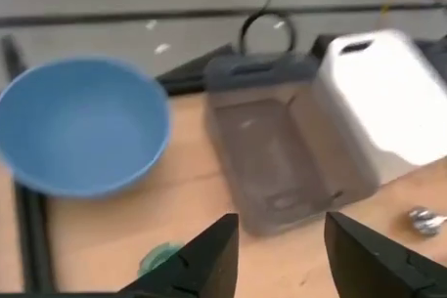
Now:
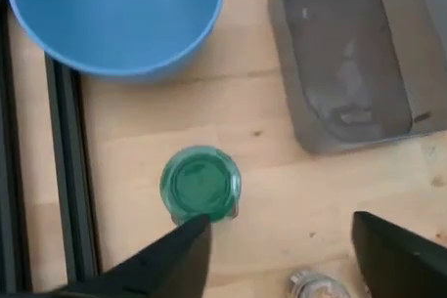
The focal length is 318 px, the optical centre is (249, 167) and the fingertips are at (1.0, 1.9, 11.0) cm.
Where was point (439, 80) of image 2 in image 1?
[342, 166]
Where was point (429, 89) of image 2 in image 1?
[339, 173]
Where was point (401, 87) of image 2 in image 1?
[317, 174]
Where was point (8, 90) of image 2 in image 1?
out of view
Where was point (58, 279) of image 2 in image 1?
out of view
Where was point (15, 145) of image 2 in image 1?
out of view
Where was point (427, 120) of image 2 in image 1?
[341, 196]
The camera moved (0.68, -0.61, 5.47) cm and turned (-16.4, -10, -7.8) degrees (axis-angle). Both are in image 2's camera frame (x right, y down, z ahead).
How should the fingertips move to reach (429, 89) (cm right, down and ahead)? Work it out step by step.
In image 1: (339, 173)
Lens distortion: small, but the shift is too small to rely on once the turn is undone
Depth ~ 29.4 cm
Right of the camera ~ 16.8 cm
Down from the camera ~ -7.3 cm
From the fingertips = (right, down, depth) - fingertips = (16.8, -7.3, 29.4) - (1.0, 1.9, 11.0) = (15.8, -9.2, 18.4) cm
Would closing now pinch that exact spot? no
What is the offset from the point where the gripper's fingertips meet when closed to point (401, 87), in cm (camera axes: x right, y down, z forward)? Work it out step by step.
In image 1: (317, 174)
Lens distortion: small, but the shift is too small to rely on once the turn is undone
Depth ~ 31.6 cm
Right of the camera = (x - centre x) * depth / focal length = (401 - 249) * 31.6 / 318 = 15.1 cm
Down from the camera = (y - centre y) * depth / focal length = (87 - 167) * 31.6 / 318 = -7.9 cm
From the fingertips = (right, down, depth) - fingertips = (15.1, -7.9, 31.6) - (1.0, 1.9, 11.0) = (14.1, -9.8, 20.6) cm
Would closing now pinch that exact spot? no
